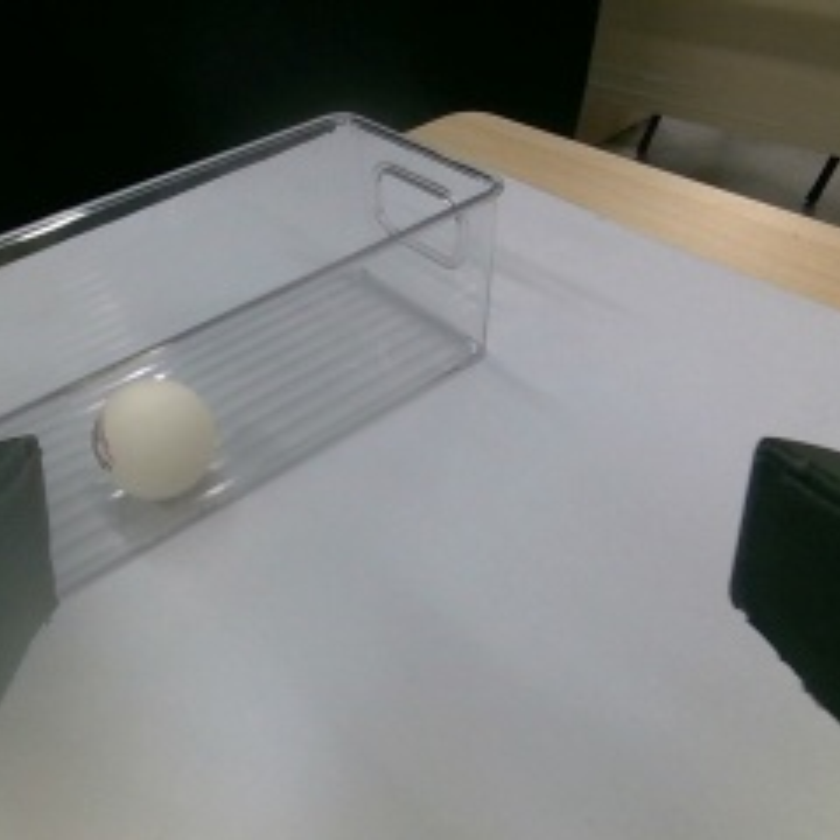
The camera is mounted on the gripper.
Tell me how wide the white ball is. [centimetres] 3.4 cm.
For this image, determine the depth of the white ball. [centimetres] 22.6 cm.
